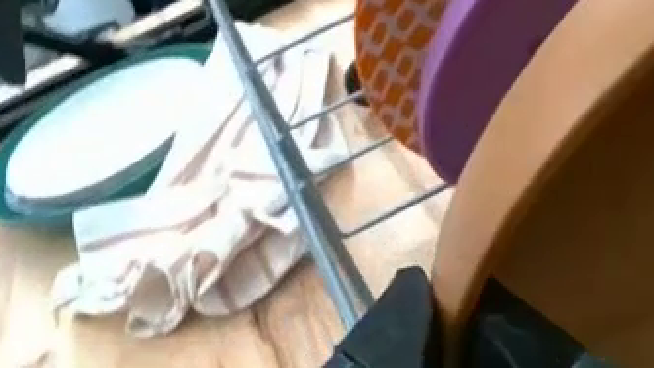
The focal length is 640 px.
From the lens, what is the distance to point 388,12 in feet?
0.829

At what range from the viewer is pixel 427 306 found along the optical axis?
0.085m

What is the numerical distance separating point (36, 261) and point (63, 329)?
10.4 cm

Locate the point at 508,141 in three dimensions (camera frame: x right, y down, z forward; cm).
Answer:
(2.5, -0.6, 8.6)

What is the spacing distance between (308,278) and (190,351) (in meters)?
0.084

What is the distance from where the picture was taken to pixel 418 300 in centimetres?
8.6

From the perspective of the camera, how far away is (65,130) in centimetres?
61.9

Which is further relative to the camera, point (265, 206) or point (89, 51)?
point (89, 51)

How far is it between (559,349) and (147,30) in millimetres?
821

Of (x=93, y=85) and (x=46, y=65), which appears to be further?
(x=46, y=65)

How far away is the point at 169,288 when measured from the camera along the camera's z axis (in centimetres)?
39.8

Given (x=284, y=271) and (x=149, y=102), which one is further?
(x=149, y=102)

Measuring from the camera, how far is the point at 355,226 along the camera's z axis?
424 millimetres

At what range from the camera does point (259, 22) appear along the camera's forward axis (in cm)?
75.8

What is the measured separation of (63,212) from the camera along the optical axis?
51.2 cm

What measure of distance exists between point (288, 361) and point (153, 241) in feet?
0.470

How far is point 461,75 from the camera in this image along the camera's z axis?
0.218 metres

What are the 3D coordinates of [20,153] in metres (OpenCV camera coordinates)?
(-0.280, -0.028, 0.609)

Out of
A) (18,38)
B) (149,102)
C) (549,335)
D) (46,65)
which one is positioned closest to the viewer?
(549,335)

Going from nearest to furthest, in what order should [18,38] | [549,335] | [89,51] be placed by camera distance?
1. [549,335]
2. [18,38]
3. [89,51]

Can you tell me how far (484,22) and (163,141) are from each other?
37.1cm

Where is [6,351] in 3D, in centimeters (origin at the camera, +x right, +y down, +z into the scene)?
(-22.5, 11.9, 46.7)
